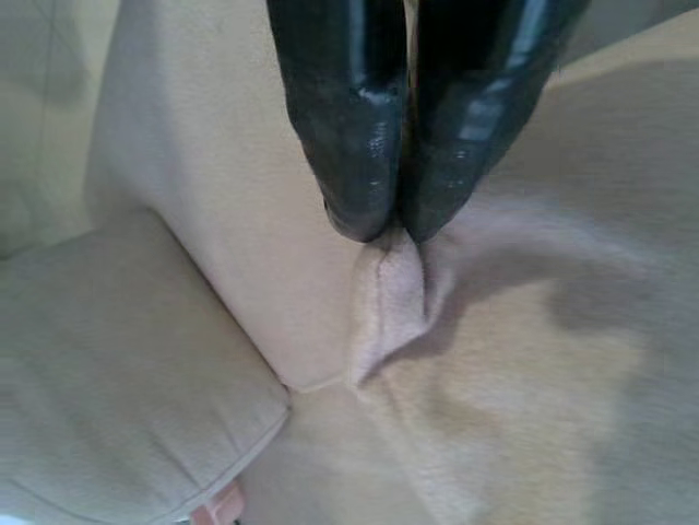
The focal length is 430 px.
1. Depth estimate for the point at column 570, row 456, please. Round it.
10 cm
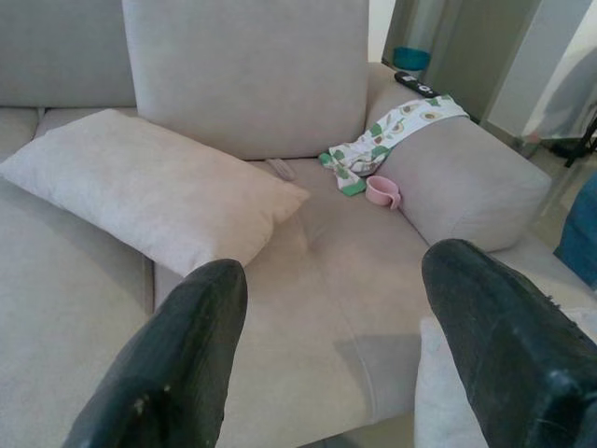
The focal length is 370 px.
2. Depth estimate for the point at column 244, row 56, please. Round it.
88 cm
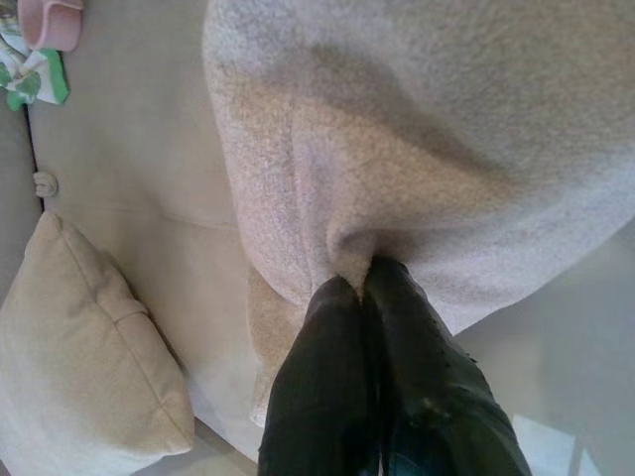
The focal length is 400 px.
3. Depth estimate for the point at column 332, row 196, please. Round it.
8 cm
